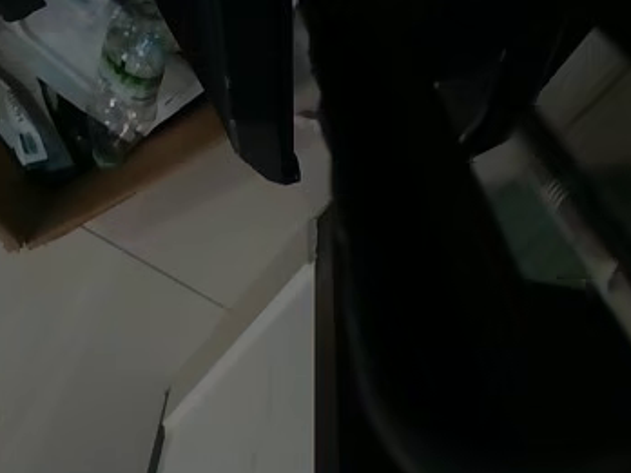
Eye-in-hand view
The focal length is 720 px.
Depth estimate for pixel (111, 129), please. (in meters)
That's 0.650 m.

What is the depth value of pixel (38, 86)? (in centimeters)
Depth: 63.0 cm.

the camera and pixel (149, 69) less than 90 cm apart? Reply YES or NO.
YES

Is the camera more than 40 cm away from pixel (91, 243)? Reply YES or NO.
YES

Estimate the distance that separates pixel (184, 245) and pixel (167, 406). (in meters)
That's roughly 0.224 m.

